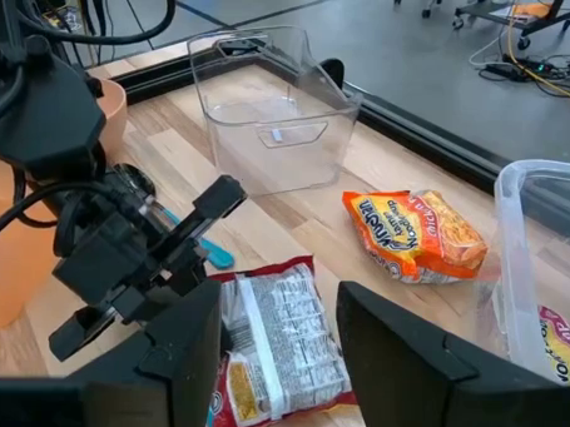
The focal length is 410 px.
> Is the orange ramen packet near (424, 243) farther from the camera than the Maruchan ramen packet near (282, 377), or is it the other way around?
the orange ramen packet
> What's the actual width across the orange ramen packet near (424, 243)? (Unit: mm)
roughly 108 mm
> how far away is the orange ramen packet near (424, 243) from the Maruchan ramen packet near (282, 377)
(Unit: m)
roughly 0.179 m
